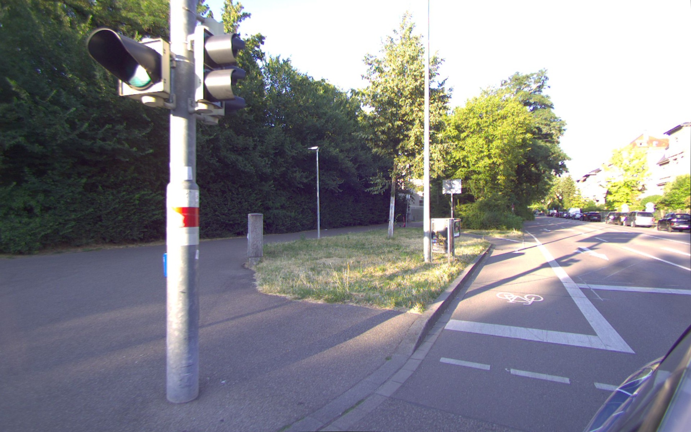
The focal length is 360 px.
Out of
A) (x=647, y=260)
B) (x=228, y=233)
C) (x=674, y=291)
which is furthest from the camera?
(x=228, y=233)

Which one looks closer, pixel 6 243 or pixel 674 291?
pixel 674 291

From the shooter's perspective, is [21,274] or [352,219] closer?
[21,274]

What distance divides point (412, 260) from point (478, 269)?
186 centimetres

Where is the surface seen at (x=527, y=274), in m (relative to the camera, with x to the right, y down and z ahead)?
(4.60, 1.50, 8.81)

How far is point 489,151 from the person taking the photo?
35461mm

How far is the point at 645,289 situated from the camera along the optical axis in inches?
272

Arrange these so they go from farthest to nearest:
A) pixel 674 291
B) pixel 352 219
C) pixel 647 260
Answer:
pixel 352 219 → pixel 647 260 → pixel 674 291

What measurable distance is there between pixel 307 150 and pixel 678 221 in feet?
93.0

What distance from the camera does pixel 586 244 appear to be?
15973 mm

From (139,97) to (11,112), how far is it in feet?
40.7

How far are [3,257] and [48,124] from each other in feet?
13.4

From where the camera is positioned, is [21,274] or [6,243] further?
[6,243]

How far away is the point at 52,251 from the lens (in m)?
12.0

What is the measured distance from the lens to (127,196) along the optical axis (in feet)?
45.4

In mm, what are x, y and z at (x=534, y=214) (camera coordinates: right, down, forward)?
(36522, 398, 67394)

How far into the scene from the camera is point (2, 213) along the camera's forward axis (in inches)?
433

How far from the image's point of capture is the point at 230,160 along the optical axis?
60.1 ft

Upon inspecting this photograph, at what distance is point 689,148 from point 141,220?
69679 mm

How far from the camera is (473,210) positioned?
30.0 m

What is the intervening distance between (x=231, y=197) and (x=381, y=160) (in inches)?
697

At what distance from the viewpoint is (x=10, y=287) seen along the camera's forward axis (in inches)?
270

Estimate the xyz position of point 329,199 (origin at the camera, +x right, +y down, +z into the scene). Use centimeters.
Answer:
(-93, -102, 2974)
